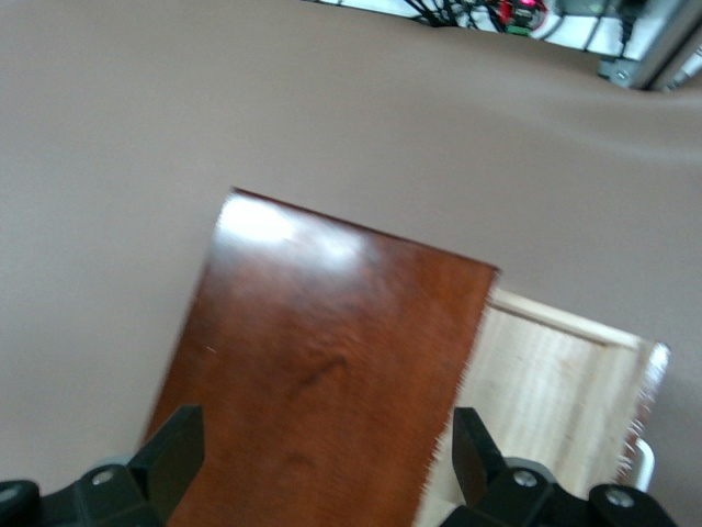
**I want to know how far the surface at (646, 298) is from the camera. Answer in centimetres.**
Its depth is about 50.2 centimeters.

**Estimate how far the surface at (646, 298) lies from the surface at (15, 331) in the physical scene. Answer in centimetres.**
They're about 94.8 centimeters apart.

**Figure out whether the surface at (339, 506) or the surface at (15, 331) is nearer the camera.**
The surface at (339, 506) is closest.

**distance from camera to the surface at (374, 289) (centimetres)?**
About 36.6 centimeters from the camera.

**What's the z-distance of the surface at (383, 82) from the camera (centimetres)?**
Approximately 61.9 centimeters.

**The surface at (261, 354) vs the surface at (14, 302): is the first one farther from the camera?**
no

